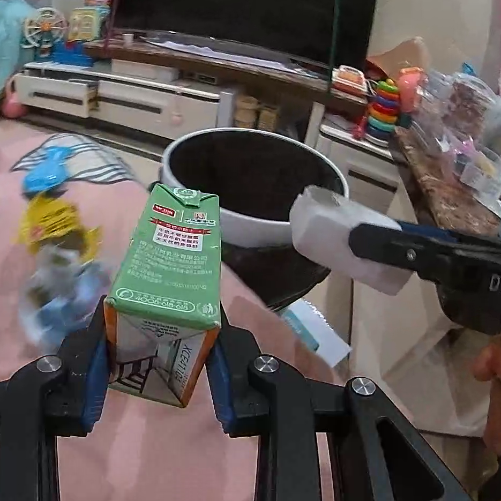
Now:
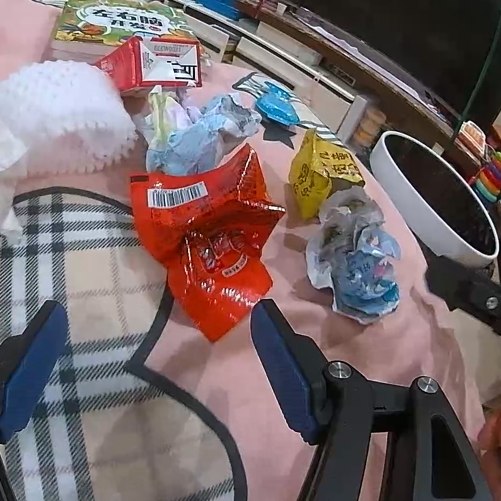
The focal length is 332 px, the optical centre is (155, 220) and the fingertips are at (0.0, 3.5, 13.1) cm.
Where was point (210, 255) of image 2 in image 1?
out of view
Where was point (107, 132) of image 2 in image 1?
out of view
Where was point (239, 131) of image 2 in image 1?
out of view
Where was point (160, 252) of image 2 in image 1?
out of view
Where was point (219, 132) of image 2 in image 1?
out of view
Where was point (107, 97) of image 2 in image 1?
out of view
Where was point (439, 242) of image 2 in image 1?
[239, 236]
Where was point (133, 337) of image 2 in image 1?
out of view
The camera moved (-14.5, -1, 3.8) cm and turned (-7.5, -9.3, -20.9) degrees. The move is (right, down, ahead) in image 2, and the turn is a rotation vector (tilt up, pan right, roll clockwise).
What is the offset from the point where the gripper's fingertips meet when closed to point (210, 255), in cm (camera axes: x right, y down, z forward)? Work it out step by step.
Match in image 1: out of view, so can't triangulate
Depth ≈ 14.1 cm
Right of the camera = (x - centre x) · depth / focal length = (210 - 155) · 14.1 / 332 = 2.3 cm
Down from the camera = (y - centre y) · depth / focal length = (255 - 220) · 14.1 / 332 = 1.5 cm
Offset = (right, down, depth) - fingertips = (2.3, 1.5, 14.1) - (0.0, 3.5, 13.1) = (2.3, -2.0, 1.0) cm
Between the fingers? maybe
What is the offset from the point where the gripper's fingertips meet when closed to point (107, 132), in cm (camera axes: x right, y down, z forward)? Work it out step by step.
Match in image 1: out of view, so can't triangulate
Depth ≈ 16.7 cm
Right of the camera = (x - centre x) · depth / focal length = (107 - 155) · 16.7 / 332 = -2.4 cm
Down from the camera = (y - centre y) · depth / focal length = (132 - 220) · 16.7 / 332 = -4.4 cm
Offset = (right, down, depth) - fingertips = (-2.4, -4.4, 16.7) - (0.0, 3.5, 13.1) = (-2.4, -7.9, 3.6) cm
Between the fingers? no
